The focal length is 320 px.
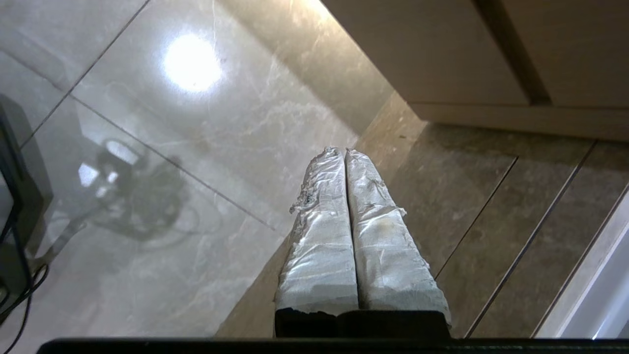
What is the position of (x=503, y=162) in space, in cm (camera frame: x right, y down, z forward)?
(30.7, -2.3, 51.2)

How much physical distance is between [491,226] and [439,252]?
87 millimetres

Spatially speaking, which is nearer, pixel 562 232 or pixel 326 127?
pixel 562 232

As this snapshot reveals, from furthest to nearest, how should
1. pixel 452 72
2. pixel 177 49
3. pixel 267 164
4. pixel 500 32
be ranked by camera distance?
1. pixel 267 164
2. pixel 177 49
3. pixel 452 72
4. pixel 500 32

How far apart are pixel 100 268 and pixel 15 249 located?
25.5 cm

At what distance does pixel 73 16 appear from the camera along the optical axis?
0.580m

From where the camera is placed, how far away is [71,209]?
646 mm

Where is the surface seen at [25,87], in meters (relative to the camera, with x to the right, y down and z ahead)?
(-0.529, -0.162, 0.573)

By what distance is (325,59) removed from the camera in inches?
31.79

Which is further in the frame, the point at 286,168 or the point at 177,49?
the point at 286,168

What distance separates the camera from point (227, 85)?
720mm

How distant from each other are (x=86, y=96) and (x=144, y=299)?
1.545 feet

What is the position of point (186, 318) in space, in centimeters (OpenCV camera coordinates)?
(-32.6, 36.1, 79.7)

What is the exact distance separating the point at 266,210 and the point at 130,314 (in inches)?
15.74

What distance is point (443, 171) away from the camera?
59.7 cm

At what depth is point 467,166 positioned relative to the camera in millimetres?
562

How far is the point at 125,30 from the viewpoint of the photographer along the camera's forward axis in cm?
61.7

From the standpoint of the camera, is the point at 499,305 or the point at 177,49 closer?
the point at 499,305

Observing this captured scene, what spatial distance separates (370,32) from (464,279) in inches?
16.58

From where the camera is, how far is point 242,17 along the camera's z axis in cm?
70.2

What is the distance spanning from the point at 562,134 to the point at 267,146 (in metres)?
0.585

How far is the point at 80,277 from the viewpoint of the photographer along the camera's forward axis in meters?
0.680

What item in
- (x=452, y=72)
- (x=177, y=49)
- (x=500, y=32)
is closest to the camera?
(x=500, y=32)
